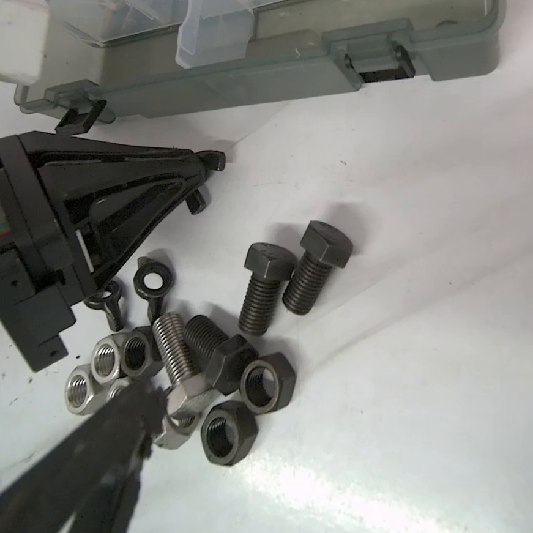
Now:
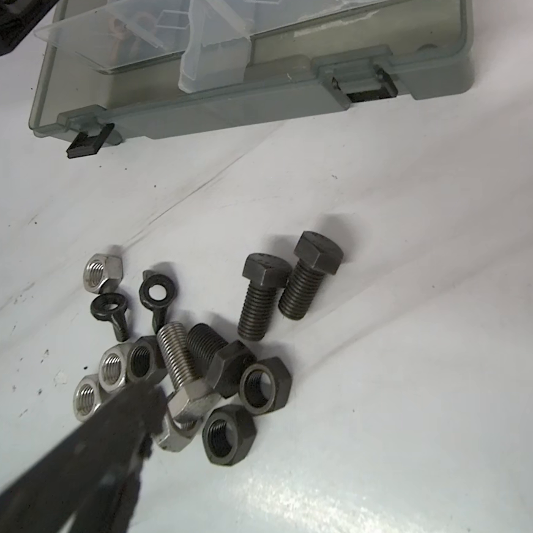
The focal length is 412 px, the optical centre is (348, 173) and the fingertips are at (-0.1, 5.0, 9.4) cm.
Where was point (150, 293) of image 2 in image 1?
[145, 281]
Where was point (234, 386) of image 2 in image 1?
[234, 382]
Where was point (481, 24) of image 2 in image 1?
out of view
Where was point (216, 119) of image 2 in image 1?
[217, 97]
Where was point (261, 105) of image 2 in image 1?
[265, 84]
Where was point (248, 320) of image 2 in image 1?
[250, 314]
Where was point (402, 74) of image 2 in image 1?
[422, 52]
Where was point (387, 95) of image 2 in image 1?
[403, 75]
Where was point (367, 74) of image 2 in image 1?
[384, 51]
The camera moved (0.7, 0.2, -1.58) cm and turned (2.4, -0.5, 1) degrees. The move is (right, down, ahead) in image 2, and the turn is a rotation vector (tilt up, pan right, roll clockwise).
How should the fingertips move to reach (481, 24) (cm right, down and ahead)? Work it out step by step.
Same point in image 1: out of view, so can't triangulate
Depth ~ 21.8 cm
Right of the camera ~ 7.1 cm
Down from the camera ~ -7.4 cm
Offset = (right, down, depth) - fingertips = (7.1, -7.4, 21.8) - (-0.1, 5.0, 9.4) = (7.2, -12.4, 12.4) cm
Is that point where the fingertips would close? no
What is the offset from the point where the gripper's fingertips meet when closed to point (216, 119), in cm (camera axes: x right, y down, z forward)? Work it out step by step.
Same point in image 1: (217, 97)
Lens distortion: small
With the camera's turn undone = (217, 97) rotated by (-2.4, 0.5, -1) degrees = (221, 117)
Disparity in x = 221 - 216 = 5 px, too small to triangulate
Depth ~ 24.6 cm
Right of the camera ~ -7.9 cm
Down from the camera ~ -3.0 cm
Offset = (right, down, depth) - fingertips = (-7.9, -3.0, 24.6) - (-0.1, 5.0, 9.4) = (-7.8, -8.0, 15.2) cm
Is that point where the fingertips would close? no
